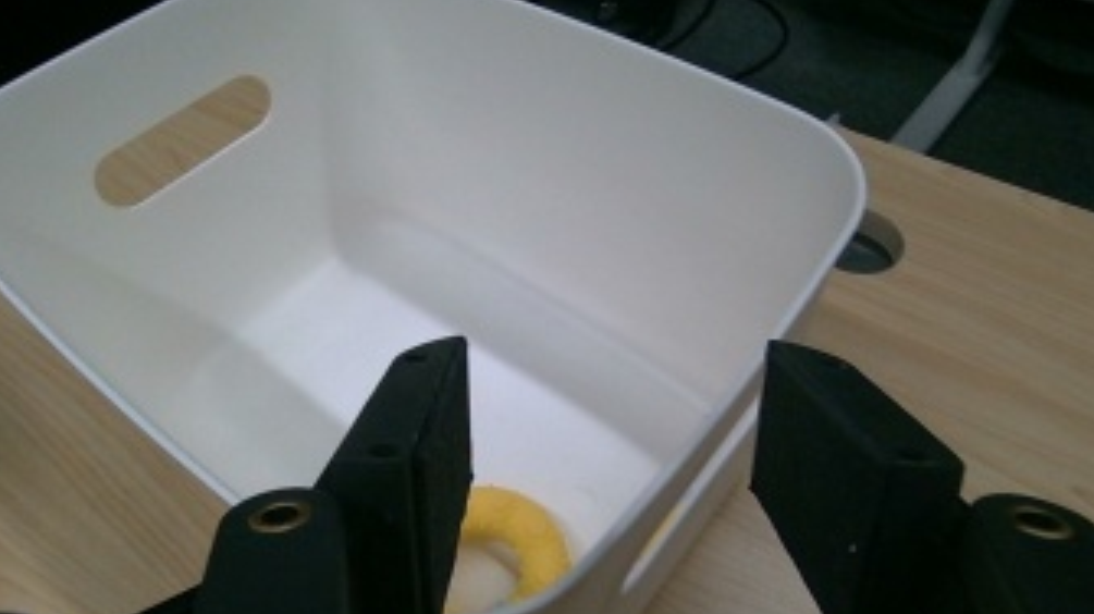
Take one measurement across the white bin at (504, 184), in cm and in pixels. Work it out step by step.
Actual span ~ 24.1 cm
Edges: (203, 475), (584, 27)
Apparent span = sqrt((584 - 203)**2 + (475 - 27)**2) = 588 px
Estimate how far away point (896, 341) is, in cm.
33.8
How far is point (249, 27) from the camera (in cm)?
29.1
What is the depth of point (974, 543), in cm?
6.8
